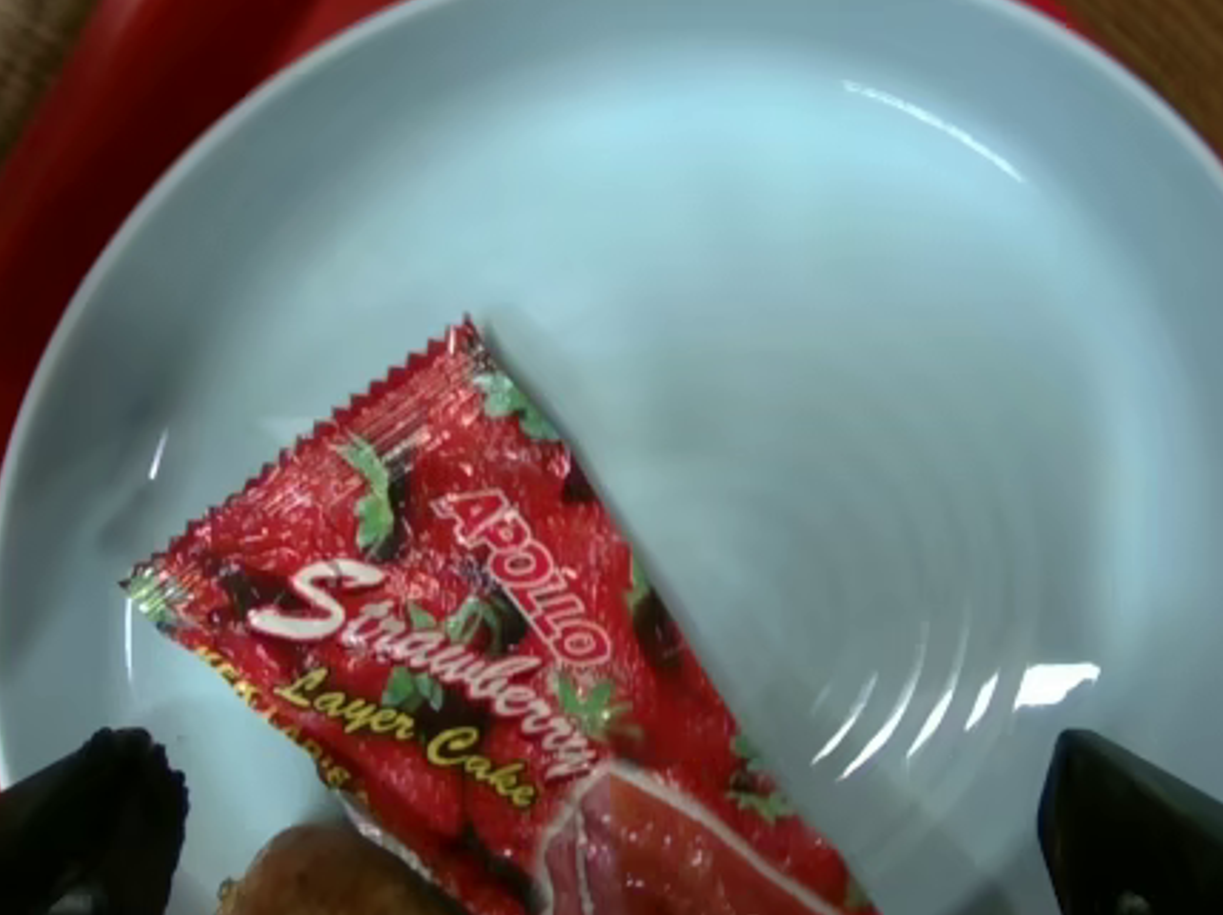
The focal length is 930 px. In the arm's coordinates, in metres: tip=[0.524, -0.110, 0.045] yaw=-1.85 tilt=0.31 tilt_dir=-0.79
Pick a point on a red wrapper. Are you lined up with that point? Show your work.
Red wrapper: at (411, 594)
Where the gripper would land: (570, 658)
Gap right in the picture ≈ -0.021 m
Gap up in the picture ≈ 0.009 m
Picture right, in the arm's axes = (cos(yaw), sin(yaw)) = (cos(-1.85), sin(-1.85)) = (-0.276, -0.961)
Picture up, in the arm's axes = (-sin(yaw), cos(yaw)) = (0.961, -0.276)
Move = gap right × picture right + gap up × picture up = -0.021 × (-0.276, -0.961) + 0.009 × (0.961, -0.276) = (0.014, 0.018) m
New position = tip + move = (0.524, -0.110) + (0.014, 0.018) = (0.538, -0.092) m
Distance to move = √(0.014² + 0.018²) = 0.023 m
Lined up (within 0.02 m)? 0.023 ≥ 0.02, so no
